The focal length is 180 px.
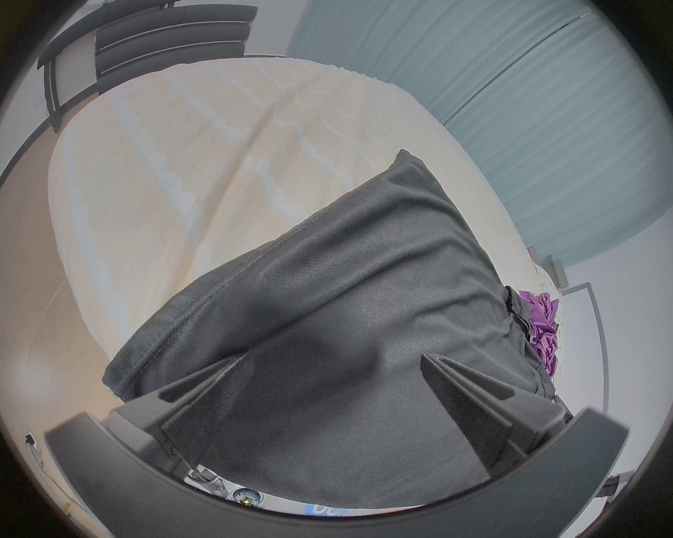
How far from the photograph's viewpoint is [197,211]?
102 millimetres

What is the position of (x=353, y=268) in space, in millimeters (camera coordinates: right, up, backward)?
(13, 0, -137)

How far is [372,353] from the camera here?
0.125 meters

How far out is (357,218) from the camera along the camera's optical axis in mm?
152

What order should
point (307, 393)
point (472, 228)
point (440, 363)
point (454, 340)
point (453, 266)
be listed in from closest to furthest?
point (440, 363) < point (307, 393) < point (454, 340) < point (453, 266) < point (472, 228)

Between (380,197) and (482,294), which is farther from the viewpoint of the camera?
(482,294)

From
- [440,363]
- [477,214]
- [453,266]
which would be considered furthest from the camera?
[477,214]

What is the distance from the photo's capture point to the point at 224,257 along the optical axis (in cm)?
10.4

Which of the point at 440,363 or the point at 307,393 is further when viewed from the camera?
the point at 307,393

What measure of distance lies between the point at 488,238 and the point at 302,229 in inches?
19.24

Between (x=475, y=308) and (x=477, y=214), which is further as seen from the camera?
(x=477, y=214)

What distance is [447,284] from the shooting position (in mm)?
197

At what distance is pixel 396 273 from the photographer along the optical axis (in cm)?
16.1

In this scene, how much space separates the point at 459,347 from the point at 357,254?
0.539 ft

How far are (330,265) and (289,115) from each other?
0.656 feet

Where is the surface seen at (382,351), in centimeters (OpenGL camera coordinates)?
(3.6, -6.3, -12.9)

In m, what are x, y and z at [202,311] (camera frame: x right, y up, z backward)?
(-0.070, -0.023, -0.082)

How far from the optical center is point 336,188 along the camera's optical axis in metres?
0.171

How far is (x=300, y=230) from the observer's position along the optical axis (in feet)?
0.416

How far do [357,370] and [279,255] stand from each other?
0.304 feet

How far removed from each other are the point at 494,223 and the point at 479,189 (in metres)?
0.162

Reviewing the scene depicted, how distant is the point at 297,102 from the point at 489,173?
1594 mm

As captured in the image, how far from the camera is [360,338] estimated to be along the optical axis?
0.408ft
